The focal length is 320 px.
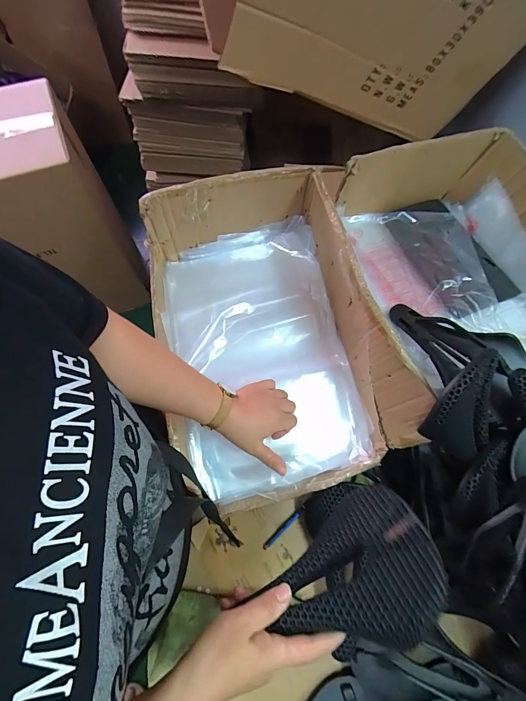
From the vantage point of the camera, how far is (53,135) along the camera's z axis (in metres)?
0.73

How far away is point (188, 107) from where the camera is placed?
0.71m

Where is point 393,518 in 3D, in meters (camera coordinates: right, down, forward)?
(0.131, 0.169, 0.324)

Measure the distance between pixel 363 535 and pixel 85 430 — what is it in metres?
0.29

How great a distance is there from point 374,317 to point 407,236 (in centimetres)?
28.8

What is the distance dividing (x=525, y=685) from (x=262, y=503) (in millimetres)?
413

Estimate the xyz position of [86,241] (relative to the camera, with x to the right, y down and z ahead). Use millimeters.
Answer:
(-555, -342, 1014)

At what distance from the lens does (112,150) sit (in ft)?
4.68

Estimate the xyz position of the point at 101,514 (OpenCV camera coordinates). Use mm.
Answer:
(-94, 95, 187)

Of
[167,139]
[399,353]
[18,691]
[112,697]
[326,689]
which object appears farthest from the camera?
[167,139]

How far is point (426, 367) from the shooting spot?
1.623 feet

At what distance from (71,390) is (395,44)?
0.67 meters

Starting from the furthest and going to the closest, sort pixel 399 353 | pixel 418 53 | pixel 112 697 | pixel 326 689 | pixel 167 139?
pixel 167 139 > pixel 418 53 > pixel 326 689 > pixel 399 353 > pixel 112 697

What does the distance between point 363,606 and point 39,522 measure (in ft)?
0.92

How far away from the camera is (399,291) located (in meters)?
0.58

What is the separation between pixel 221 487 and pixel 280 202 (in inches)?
18.25

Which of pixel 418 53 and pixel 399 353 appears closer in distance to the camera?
pixel 399 353

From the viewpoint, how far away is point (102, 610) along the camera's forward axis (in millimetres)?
172

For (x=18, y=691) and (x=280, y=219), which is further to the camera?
(x=280, y=219)

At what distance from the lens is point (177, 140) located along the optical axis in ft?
2.66

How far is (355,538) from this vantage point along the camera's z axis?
331 millimetres

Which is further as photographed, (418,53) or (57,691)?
(418,53)

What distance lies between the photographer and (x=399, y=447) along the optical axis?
1.484 ft
